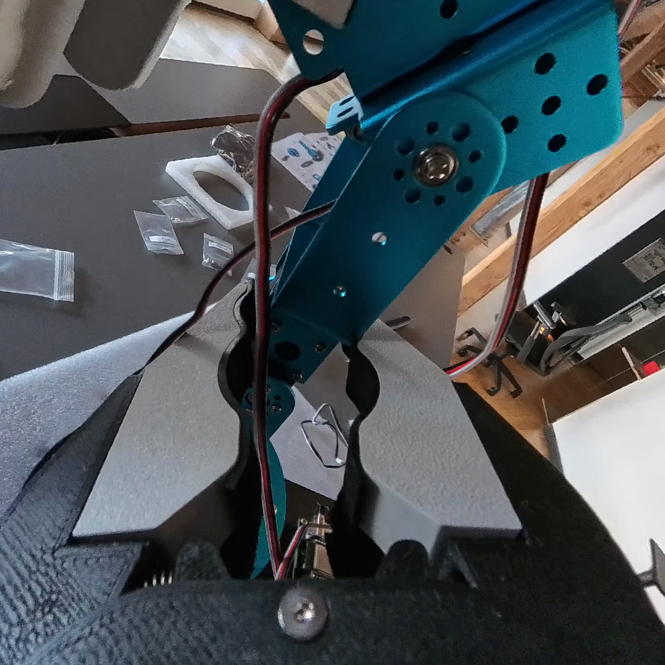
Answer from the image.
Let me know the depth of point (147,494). 6.7cm
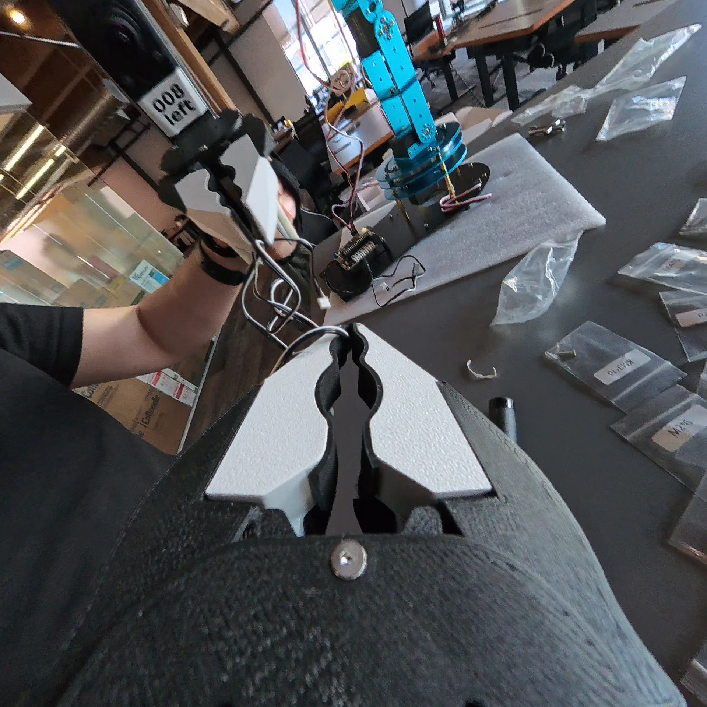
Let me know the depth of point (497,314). 26.4cm
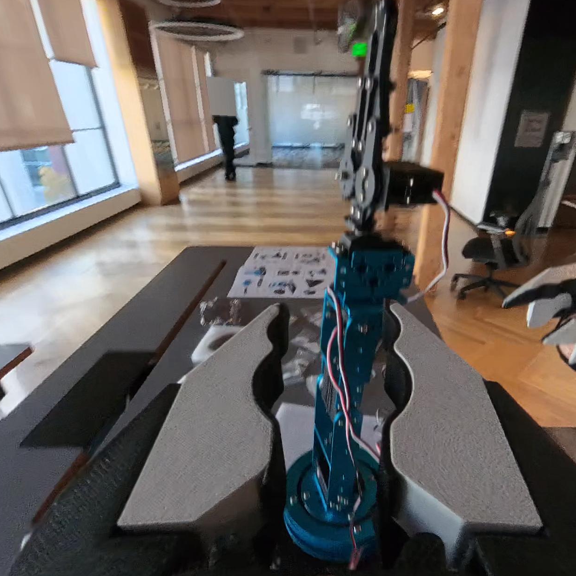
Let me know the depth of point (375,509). 33.9cm
